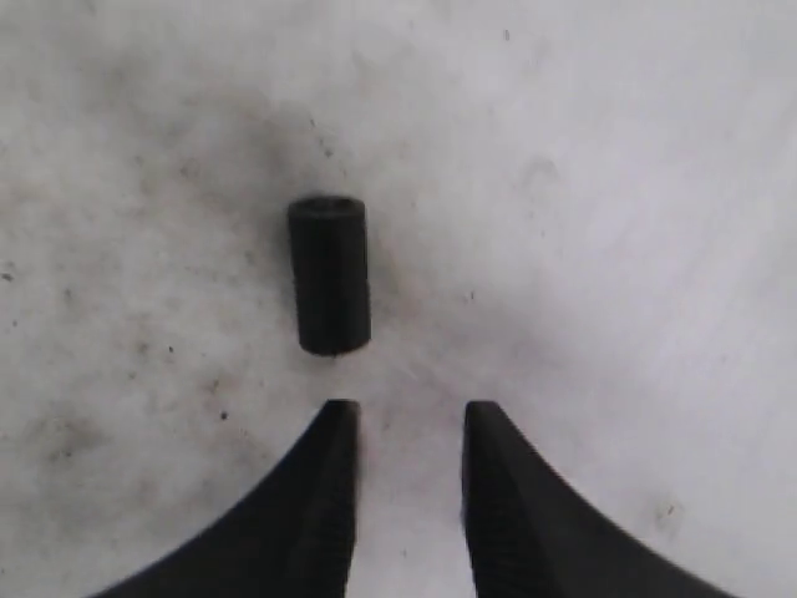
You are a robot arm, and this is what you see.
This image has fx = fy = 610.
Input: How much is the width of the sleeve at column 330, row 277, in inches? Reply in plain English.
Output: Measured across, the sleeve at column 330, row 277 comes to 0.7 in.
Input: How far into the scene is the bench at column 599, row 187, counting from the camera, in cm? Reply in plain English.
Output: The depth of the bench at column 599, row 187 is 18.9 cm.
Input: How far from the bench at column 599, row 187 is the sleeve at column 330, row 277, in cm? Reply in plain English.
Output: The distance from the sleeve at column 330, row 277 to the bench at column 599, row 187 is 9.6 cm.
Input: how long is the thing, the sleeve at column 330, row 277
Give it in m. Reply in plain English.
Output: In the real world, the longest dimension of the sleeve at column 330, row 277 is about 0.038 m.
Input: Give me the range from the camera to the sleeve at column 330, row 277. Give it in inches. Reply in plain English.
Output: The sleeve at column 330, row 277 lies at roughly 5.5 in from the camera.
